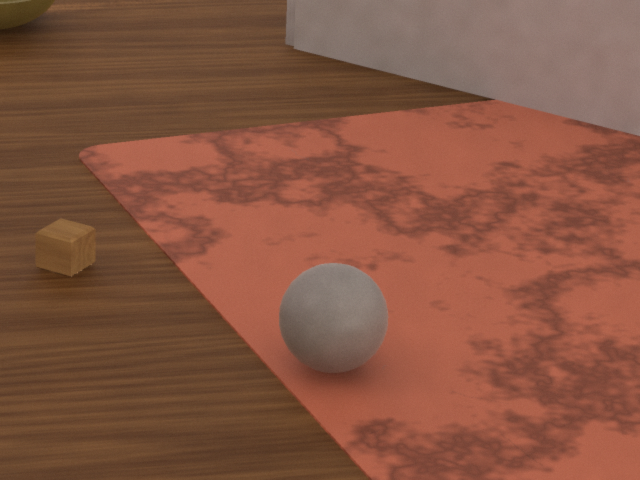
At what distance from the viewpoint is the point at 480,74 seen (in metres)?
1.154

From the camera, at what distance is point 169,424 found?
2.651 feet

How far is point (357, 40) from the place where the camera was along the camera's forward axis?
119.2cm

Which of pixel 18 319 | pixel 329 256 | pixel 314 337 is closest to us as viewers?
pixel 314 337

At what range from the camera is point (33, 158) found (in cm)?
104.9

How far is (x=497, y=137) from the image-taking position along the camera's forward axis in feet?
3.612

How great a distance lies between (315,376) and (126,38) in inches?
16.80

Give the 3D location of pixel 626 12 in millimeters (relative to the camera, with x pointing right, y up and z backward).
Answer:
(155, 115, -1094)

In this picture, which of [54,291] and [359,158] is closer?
[54,291]

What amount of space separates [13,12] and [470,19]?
0.257 m

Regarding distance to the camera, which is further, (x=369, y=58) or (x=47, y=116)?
(x=369, y=58)

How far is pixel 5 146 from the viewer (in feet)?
3.485

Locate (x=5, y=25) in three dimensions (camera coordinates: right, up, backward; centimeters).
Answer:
(-17.6, 12.0, -121.6)

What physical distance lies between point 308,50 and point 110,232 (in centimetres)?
27.7

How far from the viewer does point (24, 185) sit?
1.017 metres

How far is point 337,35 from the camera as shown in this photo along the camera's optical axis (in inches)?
47.18

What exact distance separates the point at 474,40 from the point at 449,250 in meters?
0.216
